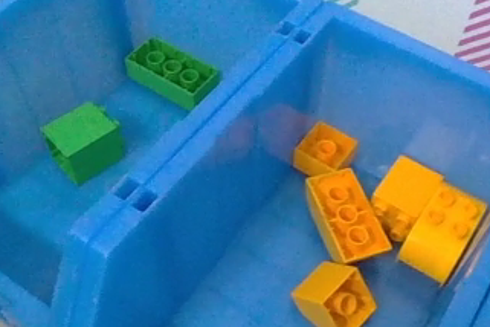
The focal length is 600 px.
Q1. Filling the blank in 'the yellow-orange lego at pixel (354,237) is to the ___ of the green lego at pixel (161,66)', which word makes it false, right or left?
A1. left

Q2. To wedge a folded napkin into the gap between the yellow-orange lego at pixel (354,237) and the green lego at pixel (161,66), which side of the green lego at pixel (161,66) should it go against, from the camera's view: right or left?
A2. right

